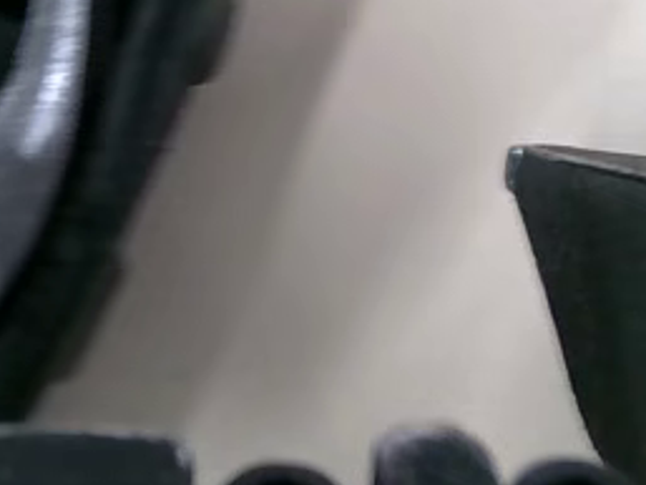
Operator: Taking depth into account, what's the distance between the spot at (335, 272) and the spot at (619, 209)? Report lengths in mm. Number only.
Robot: 45
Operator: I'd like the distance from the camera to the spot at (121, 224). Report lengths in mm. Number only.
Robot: 111
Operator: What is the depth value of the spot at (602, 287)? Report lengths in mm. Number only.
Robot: 94
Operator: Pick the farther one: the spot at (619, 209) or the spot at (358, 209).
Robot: spot at (358, 209)
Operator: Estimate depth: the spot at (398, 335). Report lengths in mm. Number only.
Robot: 124
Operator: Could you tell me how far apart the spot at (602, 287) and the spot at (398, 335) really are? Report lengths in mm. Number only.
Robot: 35
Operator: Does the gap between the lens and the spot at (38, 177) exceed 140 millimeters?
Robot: Nope.
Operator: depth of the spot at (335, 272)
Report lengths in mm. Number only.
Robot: 127
